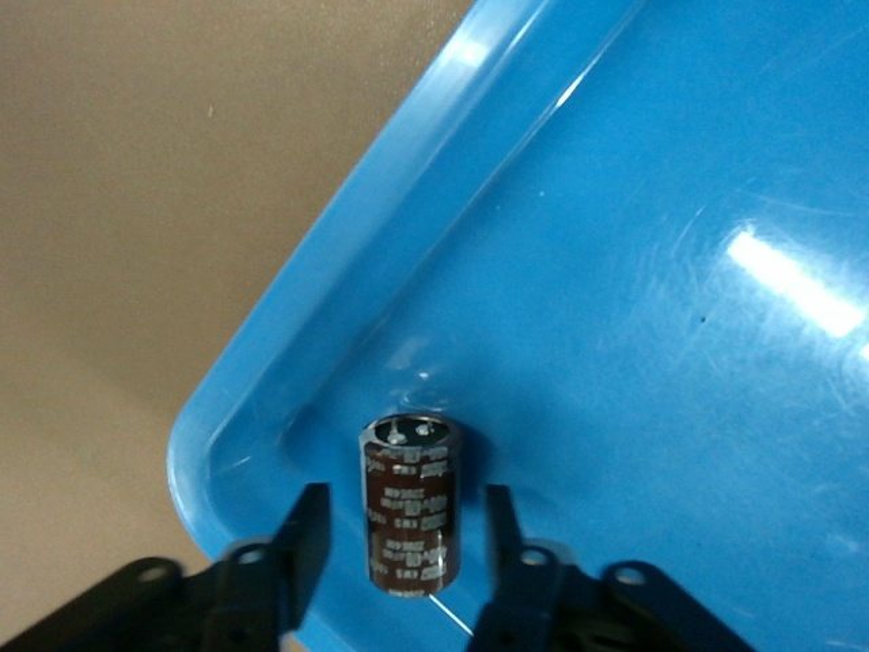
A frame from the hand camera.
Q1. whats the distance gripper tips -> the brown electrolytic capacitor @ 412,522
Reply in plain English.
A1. The brown electrolytic capacitor @ 412,522 lies roughly 0.024m from the fingertips.

